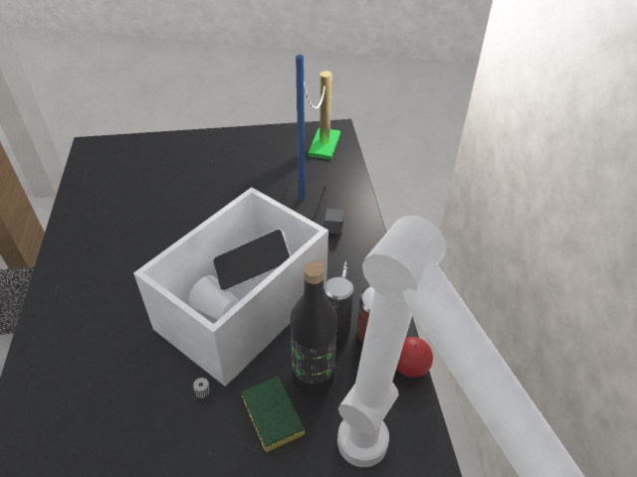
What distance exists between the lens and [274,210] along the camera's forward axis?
1.107 meters

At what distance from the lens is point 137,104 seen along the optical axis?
3329 mm

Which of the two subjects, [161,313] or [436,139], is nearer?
[161,313]

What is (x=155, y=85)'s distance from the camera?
3.485 m

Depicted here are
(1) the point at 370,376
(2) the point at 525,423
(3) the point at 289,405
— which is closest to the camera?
(2) the point at 525,423

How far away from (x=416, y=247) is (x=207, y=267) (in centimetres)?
65.1

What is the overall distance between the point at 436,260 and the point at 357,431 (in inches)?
15.66

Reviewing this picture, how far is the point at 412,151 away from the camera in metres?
3.023

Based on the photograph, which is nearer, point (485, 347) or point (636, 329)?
point (485, 347)

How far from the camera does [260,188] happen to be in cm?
139.3

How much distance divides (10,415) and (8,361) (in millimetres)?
119

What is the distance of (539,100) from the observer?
4.074 feet

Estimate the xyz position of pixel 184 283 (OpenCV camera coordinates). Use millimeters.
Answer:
(-263, 89, 1082)

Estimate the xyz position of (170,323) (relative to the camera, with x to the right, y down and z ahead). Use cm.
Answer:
(-26.7, 15.4, 99.6)

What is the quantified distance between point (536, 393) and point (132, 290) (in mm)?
1001

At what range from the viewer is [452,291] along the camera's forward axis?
0.553 m

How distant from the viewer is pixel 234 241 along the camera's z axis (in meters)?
1.155
